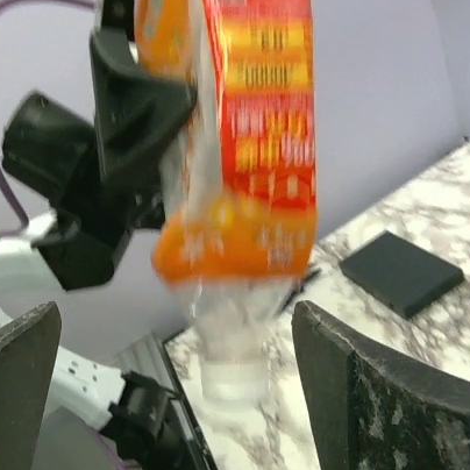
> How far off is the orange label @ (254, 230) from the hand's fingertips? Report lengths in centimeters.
4.0
